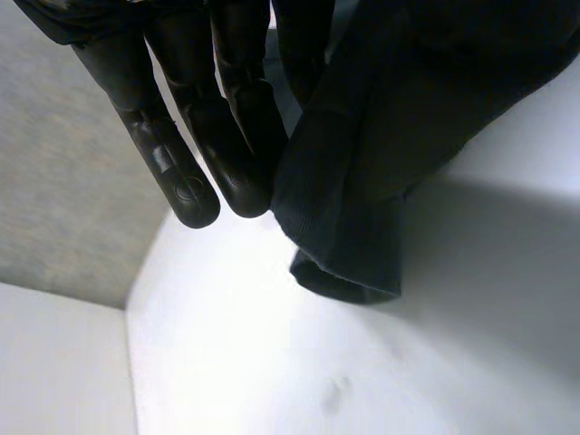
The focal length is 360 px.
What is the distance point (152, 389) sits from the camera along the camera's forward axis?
0.467 metres

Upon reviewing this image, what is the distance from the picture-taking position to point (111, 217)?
0.673 m

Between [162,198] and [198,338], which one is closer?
[198,338]

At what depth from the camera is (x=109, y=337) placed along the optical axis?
0.616 metres

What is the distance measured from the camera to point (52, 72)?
1.855 ft

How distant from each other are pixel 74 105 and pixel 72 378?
1.414ft

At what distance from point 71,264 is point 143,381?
30.2 cm

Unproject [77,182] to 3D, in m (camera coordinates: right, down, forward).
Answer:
(-0.380, -0.068, 0.630)

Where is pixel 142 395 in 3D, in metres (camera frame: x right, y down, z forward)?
(-0.205, 0.242, 0.487)

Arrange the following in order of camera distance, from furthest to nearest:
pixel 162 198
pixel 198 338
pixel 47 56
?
pixel 162 198 → pixel 47 56 → pixel 198 338

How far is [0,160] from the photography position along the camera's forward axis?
57.2 cm

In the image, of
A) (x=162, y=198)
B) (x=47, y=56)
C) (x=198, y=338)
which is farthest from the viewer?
(x=162, y=198)

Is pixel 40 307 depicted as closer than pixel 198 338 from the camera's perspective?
No

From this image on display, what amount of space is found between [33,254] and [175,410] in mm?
436

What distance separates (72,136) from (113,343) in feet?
1.189

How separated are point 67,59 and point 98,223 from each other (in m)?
0.283

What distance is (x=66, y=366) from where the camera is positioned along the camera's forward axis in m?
0.512

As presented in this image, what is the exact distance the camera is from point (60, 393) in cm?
46.7

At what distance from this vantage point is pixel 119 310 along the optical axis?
0.709 meters

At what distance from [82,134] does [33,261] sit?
248mm

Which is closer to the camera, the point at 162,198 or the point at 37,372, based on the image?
the point at 37,372

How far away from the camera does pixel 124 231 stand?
0.691 m

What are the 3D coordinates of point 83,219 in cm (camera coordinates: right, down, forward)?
(-38.2, -0.1, 65.3)
